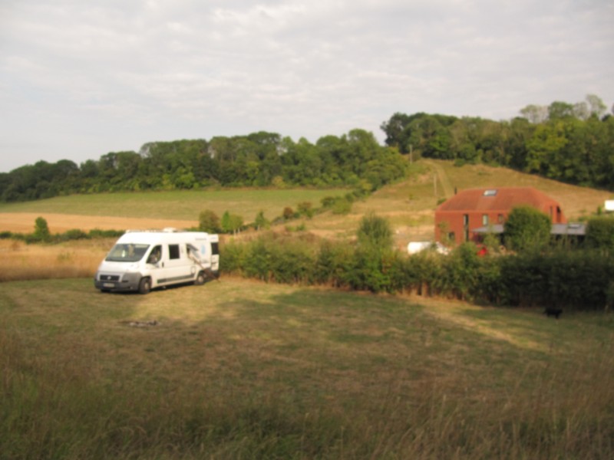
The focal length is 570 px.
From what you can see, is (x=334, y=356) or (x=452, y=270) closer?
(x=334, y=356)

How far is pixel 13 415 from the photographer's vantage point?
161 inches

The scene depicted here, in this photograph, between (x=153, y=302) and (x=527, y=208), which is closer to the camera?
(x=153, y=302)

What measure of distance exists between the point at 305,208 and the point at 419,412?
60.6 m

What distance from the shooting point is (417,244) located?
32781 mm

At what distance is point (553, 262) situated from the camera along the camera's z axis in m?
18.3

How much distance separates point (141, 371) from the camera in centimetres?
835

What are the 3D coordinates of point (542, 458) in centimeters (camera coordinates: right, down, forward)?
(168, 163, 407)

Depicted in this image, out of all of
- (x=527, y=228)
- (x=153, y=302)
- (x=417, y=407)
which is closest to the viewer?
(x=417, y=407)

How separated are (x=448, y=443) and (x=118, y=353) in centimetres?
711

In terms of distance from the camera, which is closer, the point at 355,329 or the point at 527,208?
the point at 355,329

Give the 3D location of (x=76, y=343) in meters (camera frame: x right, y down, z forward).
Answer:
(-4.05, 1.99, 10.02)

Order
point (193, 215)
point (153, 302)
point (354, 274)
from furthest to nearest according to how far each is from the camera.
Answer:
point (193, 215)
point (354, 274)
point (153, 302)

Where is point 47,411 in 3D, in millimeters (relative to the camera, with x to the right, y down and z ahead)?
(-1942, 1357, 4258)

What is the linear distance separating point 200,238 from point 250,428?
20133 millimetres

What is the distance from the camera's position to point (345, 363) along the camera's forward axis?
967 cm

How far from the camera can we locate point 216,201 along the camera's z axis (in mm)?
75438

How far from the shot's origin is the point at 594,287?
17703 mm

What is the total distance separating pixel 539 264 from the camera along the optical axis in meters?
18.6

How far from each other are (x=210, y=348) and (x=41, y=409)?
642 cm

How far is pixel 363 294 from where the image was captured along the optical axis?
71.6 ft

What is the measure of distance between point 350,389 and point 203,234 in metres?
17.7

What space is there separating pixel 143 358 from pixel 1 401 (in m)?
5.18
